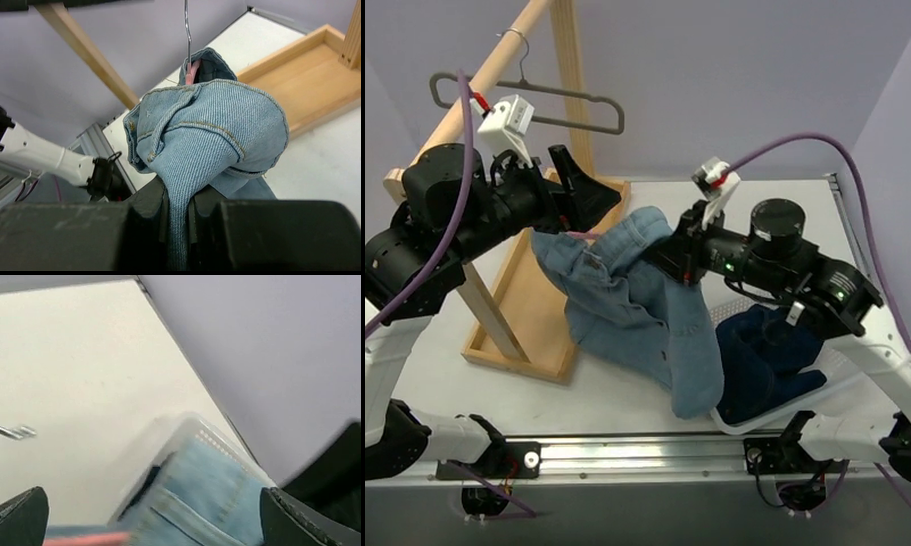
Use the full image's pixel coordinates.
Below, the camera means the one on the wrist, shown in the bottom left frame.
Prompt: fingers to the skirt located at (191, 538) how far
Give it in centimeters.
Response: About 7.3 cm.

